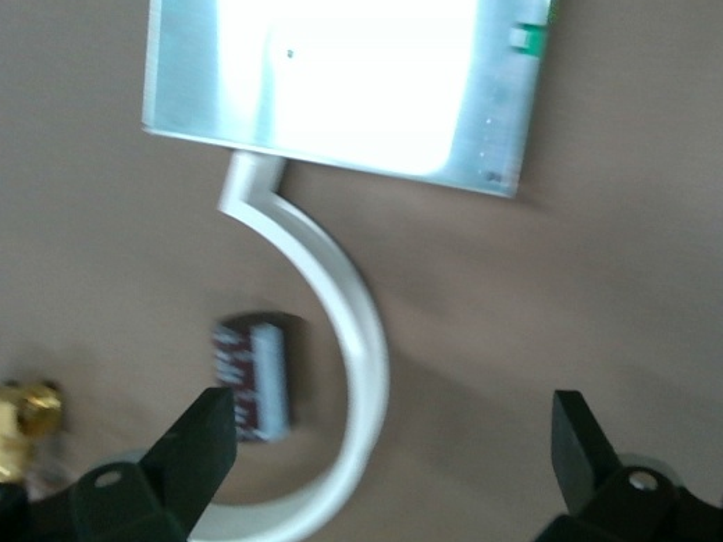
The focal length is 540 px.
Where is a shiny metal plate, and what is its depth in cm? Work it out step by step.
Location: (355, 15)
Edge pixels: (150, 10), (544, 37)
Apparent size = √((544 - 150)² + (37 - 10)²) = 395 px
Real size ≈ 13.0 cm
Distance from the camera = focal length · real size / apparent size = 540 · 13.0 / 395 = 17.8 cm
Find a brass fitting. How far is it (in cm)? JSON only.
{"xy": [18, 410], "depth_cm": 24.3}
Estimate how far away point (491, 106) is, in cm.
16.7
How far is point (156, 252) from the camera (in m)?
0.239
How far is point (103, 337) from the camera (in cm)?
25.0
